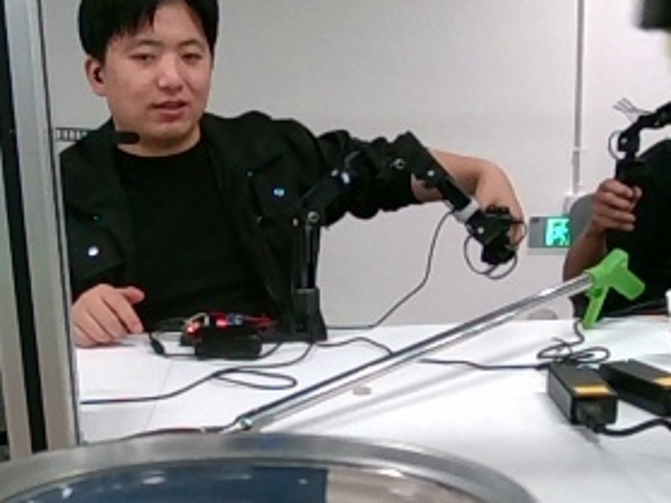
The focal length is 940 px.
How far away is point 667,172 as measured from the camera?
1.574m

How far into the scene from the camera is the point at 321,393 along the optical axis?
913 millimetres

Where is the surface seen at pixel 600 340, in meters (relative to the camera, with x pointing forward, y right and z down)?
(1.191, 0.337, 0.115)

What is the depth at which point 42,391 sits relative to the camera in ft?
1.855

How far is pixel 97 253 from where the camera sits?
1.522 m

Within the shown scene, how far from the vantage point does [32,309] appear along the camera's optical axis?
55.9 cm

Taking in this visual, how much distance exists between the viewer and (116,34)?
1389 mm

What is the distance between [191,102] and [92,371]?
51.4cm

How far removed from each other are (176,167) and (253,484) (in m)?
1.445

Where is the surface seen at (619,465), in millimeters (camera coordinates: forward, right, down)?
(770, 237, 179)

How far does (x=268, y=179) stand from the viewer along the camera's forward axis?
154.7 cm

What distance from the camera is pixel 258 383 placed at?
1038mm

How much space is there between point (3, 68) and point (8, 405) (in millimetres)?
201

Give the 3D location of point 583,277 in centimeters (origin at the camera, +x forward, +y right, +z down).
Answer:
(118.0, 31.1, 3.5)

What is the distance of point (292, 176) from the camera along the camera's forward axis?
154.7 centimetres
